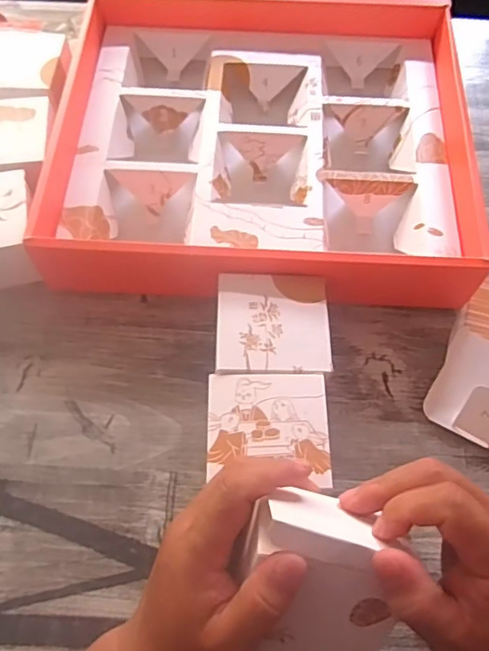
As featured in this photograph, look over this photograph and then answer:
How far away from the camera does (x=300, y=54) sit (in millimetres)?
572

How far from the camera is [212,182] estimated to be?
0.498 m

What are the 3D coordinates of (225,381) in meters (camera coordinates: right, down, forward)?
(-0.014, 0.042, 0.391)

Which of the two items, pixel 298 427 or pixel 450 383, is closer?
pixel 298 427

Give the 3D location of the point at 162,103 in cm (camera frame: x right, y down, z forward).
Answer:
(-8.2, -22.1, 55.0)

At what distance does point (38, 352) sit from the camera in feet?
1.509

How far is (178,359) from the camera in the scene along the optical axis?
45.6cm

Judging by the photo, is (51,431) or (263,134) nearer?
(51,431)

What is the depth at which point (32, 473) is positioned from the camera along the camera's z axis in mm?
408

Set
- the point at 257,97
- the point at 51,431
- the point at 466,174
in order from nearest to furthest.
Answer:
the point at 51,431 < the point at 466,174 < the point at 257,97

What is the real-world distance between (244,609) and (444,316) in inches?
12.78

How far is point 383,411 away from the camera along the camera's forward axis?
0.435 meters

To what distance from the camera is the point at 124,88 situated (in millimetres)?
548

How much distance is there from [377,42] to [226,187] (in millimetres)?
247

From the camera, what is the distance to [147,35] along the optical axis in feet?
1.956

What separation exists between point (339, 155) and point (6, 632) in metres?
0.506

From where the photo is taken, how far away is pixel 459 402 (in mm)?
421

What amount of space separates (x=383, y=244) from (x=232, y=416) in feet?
0.786

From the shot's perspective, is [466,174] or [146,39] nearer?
[466,174]

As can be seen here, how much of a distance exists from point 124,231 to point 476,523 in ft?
1.302

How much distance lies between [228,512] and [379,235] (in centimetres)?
33.9

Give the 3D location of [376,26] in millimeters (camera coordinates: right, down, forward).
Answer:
(140, -318, 592)

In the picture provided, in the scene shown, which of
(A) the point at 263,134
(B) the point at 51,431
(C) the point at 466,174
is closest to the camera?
(B) the point at 51,431
